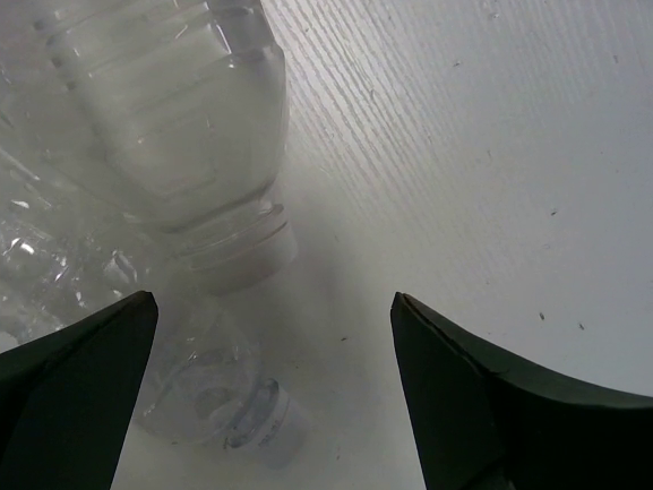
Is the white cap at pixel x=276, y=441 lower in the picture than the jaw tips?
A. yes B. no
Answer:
A. yes
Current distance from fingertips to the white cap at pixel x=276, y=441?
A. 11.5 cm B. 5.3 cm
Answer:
A. 11.5 cm
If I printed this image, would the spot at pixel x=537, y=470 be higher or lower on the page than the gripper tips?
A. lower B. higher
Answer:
A. lower
